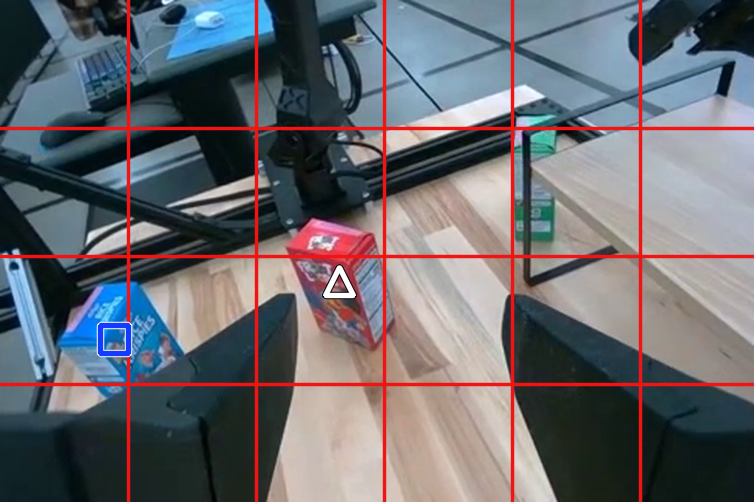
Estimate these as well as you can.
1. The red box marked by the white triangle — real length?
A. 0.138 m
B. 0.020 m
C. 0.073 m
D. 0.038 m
A.
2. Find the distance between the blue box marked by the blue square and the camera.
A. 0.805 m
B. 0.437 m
B.
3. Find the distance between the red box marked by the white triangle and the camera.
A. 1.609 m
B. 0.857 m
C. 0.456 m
C.
